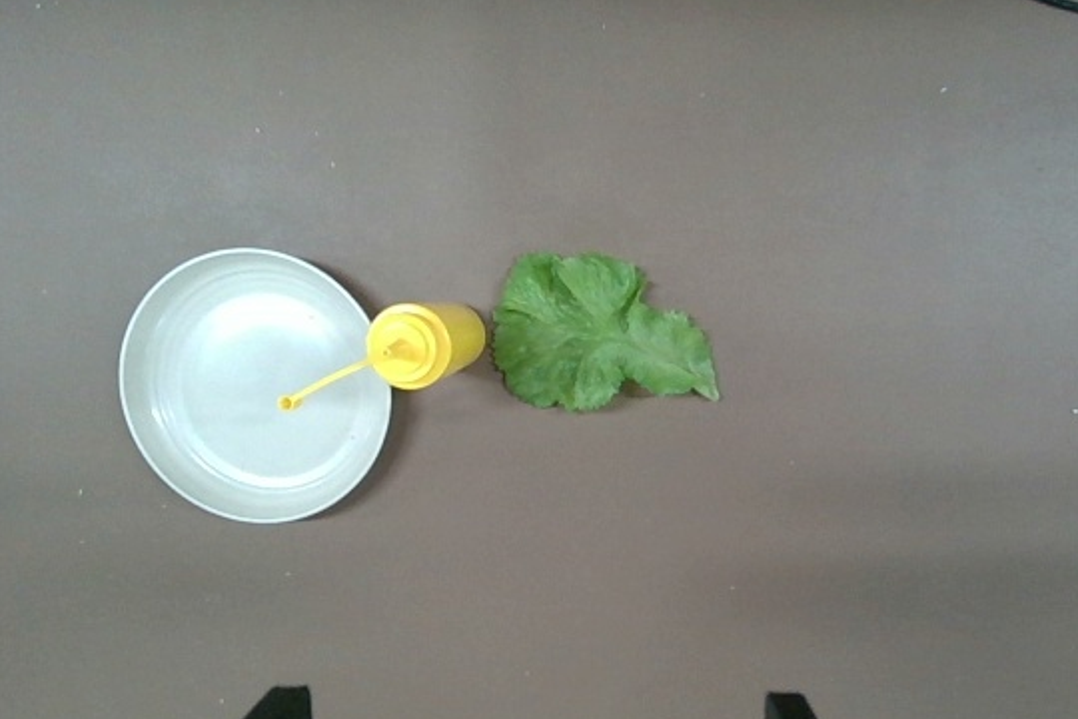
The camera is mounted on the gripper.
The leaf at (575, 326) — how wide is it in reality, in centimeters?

10.2 cm.

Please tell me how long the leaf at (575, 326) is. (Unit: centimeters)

14.9 cm.

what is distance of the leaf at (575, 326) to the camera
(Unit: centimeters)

55.2 cm.

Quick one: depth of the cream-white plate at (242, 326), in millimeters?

564 mm.

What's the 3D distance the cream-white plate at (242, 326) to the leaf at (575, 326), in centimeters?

24.5 cm.

